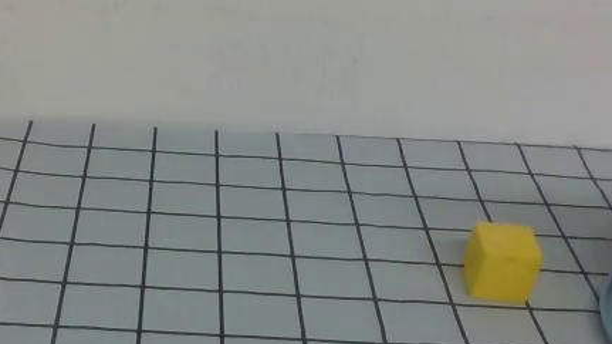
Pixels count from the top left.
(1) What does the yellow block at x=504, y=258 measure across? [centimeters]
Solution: I'd estimate 4.7 cm.
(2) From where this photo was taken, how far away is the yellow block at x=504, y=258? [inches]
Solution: Maybe 21.7 in.
